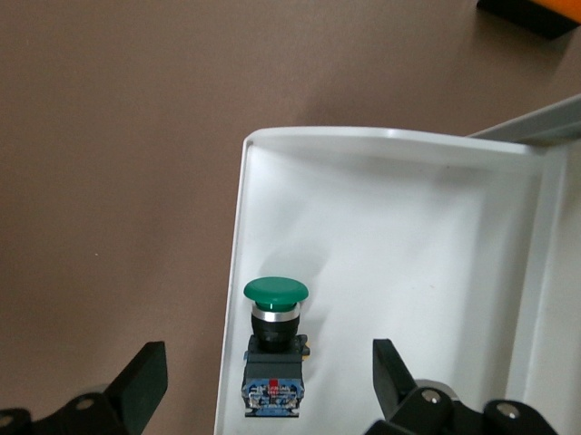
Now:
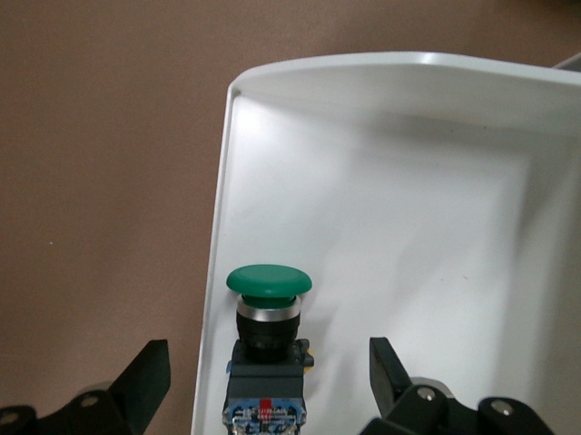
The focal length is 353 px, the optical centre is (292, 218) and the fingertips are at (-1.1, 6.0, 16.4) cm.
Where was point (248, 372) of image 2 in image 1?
[260, 359]
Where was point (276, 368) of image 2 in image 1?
[281, 357]
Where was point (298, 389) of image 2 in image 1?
[298, 372]
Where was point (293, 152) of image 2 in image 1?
[295, 190]
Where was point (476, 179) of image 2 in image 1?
[440, 207]
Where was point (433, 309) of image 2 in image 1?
[406, 311]
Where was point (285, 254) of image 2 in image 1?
[289, 268]
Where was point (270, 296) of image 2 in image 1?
[277, 303]
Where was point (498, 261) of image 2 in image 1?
[459, 272]
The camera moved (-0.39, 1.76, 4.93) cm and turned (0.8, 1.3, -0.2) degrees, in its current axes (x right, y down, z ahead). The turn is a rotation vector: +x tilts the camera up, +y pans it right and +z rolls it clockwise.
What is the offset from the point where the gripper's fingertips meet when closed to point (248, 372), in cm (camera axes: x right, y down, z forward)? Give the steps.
Same point in image 1: (260, 359)
Lens distortion: small
With the camera's turn undone = (260, 359) rotated by (-0.8, -1.3, 0.2) degrees = (251, 365)
Shift in y = 365 - 372 = -7 px, too small to triangulate
Depth ≈ 15.1 cm
Right of the camera = (x - centre x) × depth / focal length = (248 - 292) × 15.1 / 353 = -1.9 cm
Down from the camera = (y - centre y) × depth / focal length = (372 - 218) × 15.1 / 353 = 6.6 cm
Offset = (right, down, depth) - fingertips = (-1.9, 6.6, 15.1) - (-1.1, 6.0, 16.4) = (-0.8, 0.6, -1.3) cm
Between the fingers? yes
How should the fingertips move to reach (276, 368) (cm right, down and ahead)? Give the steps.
Same point in image 1: (281, 357)
Lens distortion: small
With the camera's turn undone = (281, 357) rotated by (-0.8, -1.3, 0.2) degrees = (272, 363)
Shift in y = 363 - 368 = -5 px, too small to triangulate
Depth ≈ 15.2 cm
Right of the camera = (x - centre x) × depth / focal length = (276 - 292) × 15.2 / 353 = -0.7 cm
Down from the camera = (y - centre y) × depth / focal length = (368 - 218) × 15.2 / 353 = 6.5 cm
Offset = (right, down, depth) - fingertips = (-0.7, 6.5, 15.2) - (-1.1, 6.0, 16.4) = (0.4, 0.5, -1.2) cm
Between the fingers? yes
